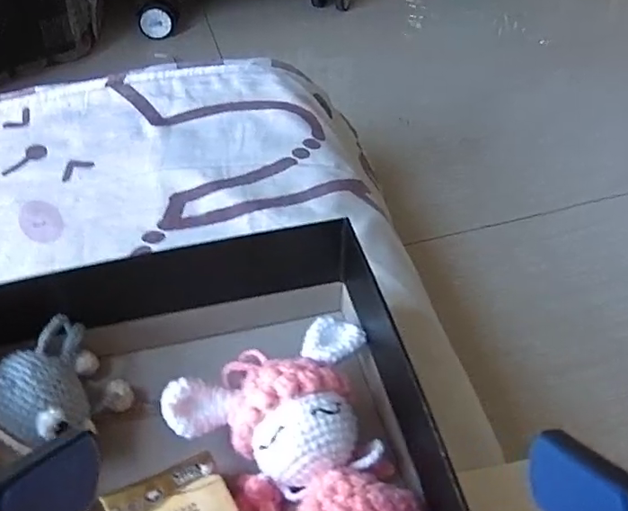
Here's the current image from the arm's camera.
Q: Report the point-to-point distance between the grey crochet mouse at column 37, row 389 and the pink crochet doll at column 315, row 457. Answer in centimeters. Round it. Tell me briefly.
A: It's about 12 centimetres.
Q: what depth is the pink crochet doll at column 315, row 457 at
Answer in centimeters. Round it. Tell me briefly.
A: About 26 centimetres from the camera.
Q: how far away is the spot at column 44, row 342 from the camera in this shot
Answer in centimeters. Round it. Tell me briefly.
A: It's about 29 centimetres away.
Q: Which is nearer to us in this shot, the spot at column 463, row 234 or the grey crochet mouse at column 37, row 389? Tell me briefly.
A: The nearer one is the grey crochet mouse at column 37, row 389.
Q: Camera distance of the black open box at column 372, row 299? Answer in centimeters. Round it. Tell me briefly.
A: Depth: 30 centimetres.
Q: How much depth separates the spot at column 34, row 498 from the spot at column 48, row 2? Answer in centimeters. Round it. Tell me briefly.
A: The spot at column 48, row 2 is farther by 72 centimetres.
